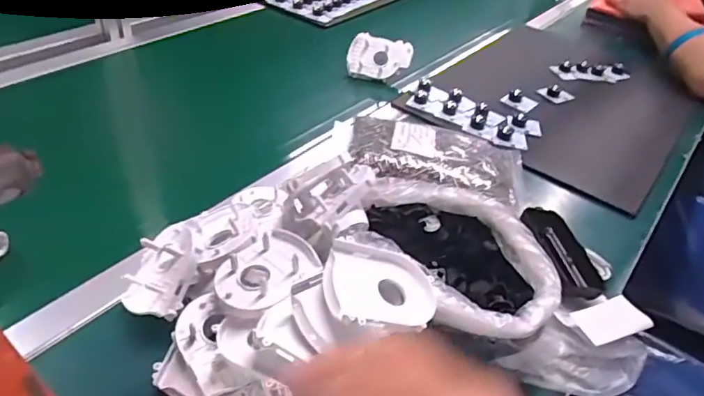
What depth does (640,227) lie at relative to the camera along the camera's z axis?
62.2cm

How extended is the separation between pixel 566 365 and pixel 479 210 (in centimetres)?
15.2

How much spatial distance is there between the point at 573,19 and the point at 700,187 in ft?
1.39

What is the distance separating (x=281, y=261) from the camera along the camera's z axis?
42.8 cm

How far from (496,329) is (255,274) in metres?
0.19

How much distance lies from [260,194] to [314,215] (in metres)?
0.09

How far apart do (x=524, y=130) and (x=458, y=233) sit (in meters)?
0.31

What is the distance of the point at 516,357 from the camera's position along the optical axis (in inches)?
17.53

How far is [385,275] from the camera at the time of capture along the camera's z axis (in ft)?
1.30

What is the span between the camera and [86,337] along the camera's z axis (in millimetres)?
442

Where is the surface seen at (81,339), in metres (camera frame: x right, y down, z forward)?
(-0.226, 0.119, 0.441)

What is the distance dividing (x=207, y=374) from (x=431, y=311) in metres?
0.17

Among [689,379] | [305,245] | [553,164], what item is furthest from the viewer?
[553,164]

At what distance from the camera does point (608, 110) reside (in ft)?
2.84

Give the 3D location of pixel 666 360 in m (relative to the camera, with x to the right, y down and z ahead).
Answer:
(0.392, 0.202, 0.656)

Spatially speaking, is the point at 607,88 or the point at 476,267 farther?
the point at 607,88

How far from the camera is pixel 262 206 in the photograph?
1.732ft

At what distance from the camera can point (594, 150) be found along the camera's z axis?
2.670 feet

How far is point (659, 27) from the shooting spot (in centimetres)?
99.2

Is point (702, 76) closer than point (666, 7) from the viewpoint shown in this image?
Yes

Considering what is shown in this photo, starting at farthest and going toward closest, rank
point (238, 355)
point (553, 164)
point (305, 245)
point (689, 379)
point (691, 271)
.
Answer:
point (691, 271) → point (553, 164) → point (689, 379) → point (305, 245) → point (238, 355)

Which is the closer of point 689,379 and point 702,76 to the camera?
point 689,379

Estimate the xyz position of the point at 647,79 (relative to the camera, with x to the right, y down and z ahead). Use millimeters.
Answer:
(505, -203, 897)
